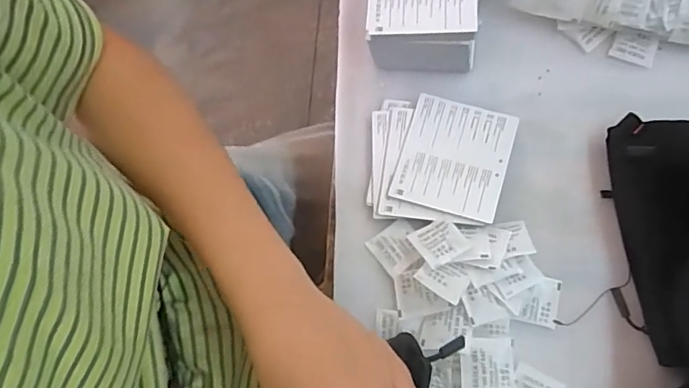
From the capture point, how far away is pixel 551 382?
366 mm

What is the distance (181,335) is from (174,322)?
0.011 meters

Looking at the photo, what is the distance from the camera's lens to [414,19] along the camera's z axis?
42.4 centimetres

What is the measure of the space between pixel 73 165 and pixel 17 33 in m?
0.074

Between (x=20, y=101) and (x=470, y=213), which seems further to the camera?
(x=470, y=213)

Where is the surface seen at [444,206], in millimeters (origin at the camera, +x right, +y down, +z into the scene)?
(84, 10, 411)

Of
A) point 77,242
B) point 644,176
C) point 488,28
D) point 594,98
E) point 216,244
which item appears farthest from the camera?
point 488,28

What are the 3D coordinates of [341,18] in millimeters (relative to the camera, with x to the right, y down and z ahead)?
(0, -177, 519)

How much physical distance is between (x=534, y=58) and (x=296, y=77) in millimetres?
1127

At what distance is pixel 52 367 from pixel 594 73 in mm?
457

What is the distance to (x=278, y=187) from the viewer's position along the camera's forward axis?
52.2cm

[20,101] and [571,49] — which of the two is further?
[571,49]

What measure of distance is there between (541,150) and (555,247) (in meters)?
0.088

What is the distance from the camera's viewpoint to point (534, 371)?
0.371 m

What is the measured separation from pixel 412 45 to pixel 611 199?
0.217 meters

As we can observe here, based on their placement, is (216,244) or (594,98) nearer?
(216,244)

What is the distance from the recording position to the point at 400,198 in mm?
421

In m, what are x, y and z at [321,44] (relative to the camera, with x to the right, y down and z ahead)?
(-0.057, -0.428, 1.482)

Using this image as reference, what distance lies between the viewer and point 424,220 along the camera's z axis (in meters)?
0.413

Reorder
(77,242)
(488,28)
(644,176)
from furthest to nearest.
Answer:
(488,28)
(644,176)
(77,242)

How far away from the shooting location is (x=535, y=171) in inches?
16.87

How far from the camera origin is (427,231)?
0.406 metres

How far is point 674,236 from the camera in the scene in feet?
1.164
